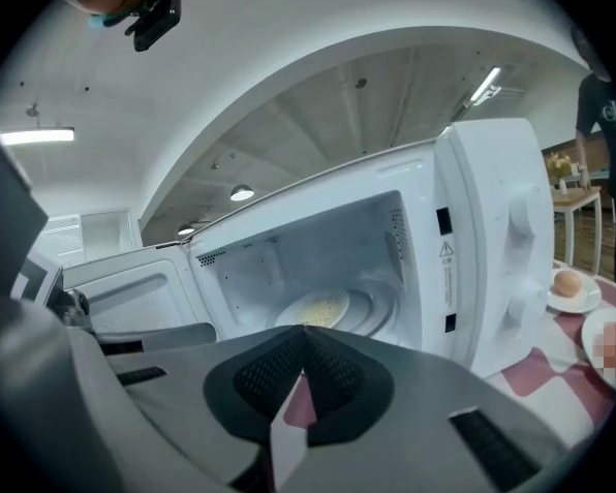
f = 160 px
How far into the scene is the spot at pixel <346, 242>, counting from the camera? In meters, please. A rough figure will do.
0.39m, roughly.
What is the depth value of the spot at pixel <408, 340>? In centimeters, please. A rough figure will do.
It's roughly 15cm from the lens.
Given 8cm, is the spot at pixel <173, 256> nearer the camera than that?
no
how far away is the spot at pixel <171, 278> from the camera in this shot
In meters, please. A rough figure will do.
Close to 0.18m.
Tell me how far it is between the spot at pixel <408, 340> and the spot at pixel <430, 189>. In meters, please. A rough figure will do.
roughly 0.17m
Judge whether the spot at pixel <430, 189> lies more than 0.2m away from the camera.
no
